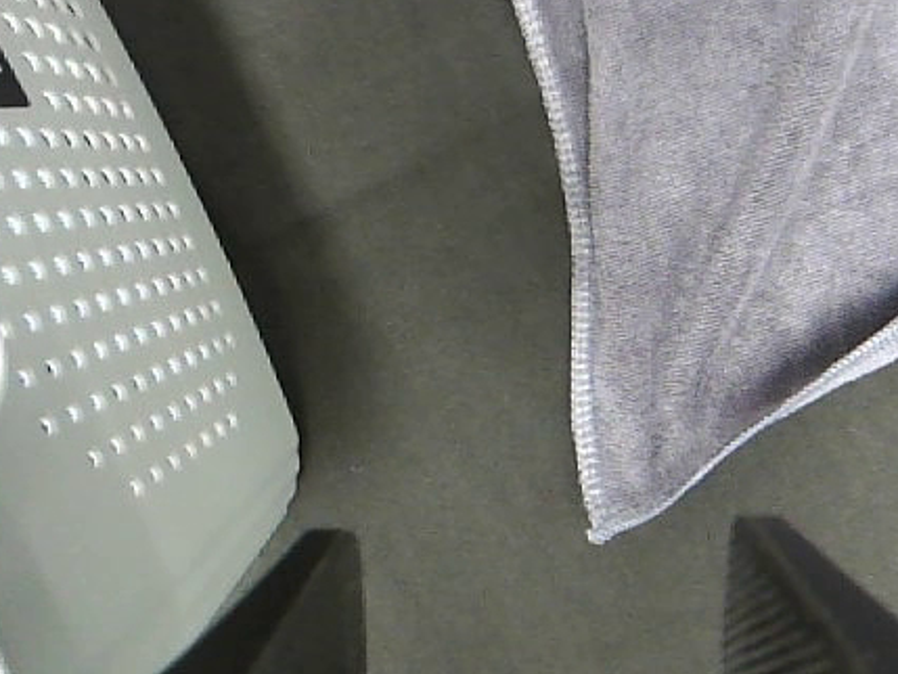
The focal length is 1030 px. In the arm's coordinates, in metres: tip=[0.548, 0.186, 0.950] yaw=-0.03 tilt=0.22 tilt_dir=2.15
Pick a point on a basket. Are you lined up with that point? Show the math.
Basket: at (99, 291)
Where the gripper would land: (604, 301)
Error right in the picture ≈ -0.114 m
Error up in the picture ≈ 0.015 m
Picture right, in the arm's axes = (cos(yaw), sin(yaw)) = (cos(-0.03), sin(-0.03)) = (1.000, -0.030)
Picture up, in the arm's axes = (-sin(yaw), cos(yaw)) = (0.030, 1.000)
Move = error right × picture right + error up × picture up = -0.114 × (1.000, -0.030) + 0.015 × (0.030, 1.000) = (-0.114, 0.018) m
Target = tip + move = (0.548, 0.186) + (-0.114, 0.018) = (0.434, 0.204) m
Distance to move = √((-0.114)² + 0.018²) = 0.115 m
Lined up (within 0.02 m)? 0.115 ≥ 0.02, so no
